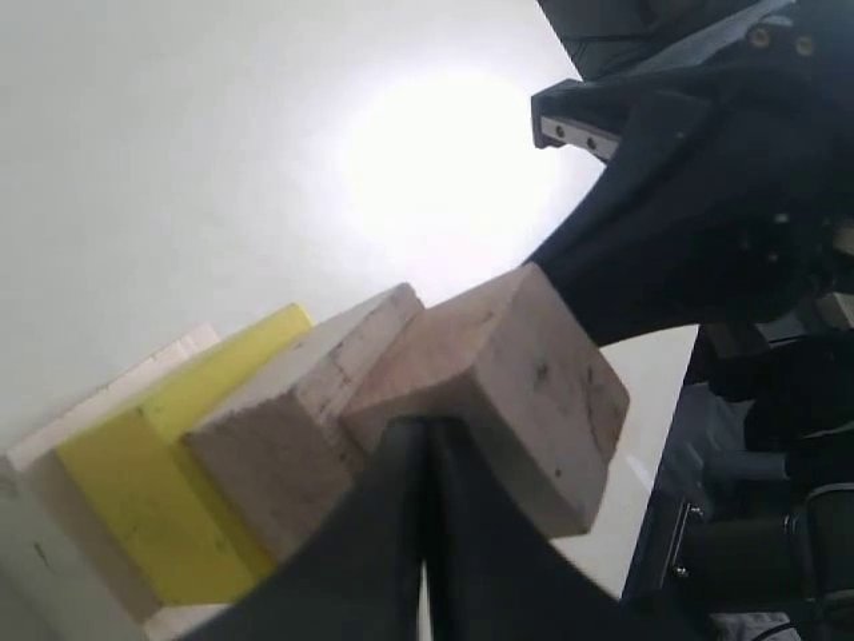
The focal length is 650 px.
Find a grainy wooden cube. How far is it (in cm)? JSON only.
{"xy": [502, 359], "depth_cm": 12.7}
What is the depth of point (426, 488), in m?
0.10
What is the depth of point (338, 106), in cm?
48.2
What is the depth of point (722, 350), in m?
1.79
